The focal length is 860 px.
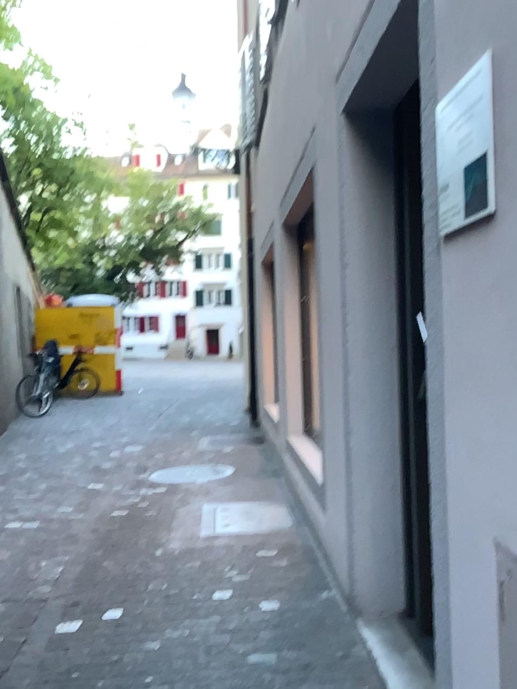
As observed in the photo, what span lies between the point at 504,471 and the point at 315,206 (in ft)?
8.91

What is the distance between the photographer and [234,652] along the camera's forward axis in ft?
11.1

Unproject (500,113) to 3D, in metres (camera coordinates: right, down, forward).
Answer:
(0.42, -0.40, 1.50)

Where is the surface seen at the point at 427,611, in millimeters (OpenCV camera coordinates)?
(571, 902, 2917)

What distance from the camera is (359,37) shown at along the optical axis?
2597mm

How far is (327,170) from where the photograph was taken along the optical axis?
12.5 feet

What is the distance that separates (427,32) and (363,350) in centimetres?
178

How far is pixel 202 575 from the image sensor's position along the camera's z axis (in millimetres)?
4420

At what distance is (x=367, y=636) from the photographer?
3441mm

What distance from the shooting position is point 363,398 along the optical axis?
3570mm

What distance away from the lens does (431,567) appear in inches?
79.8

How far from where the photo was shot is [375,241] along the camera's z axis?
3.50m

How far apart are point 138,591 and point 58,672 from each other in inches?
37.7

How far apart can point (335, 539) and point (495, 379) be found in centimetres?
258

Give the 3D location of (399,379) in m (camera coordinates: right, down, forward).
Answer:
(0.56, 0.14, 3.41)

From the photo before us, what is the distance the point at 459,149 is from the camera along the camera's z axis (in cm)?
175
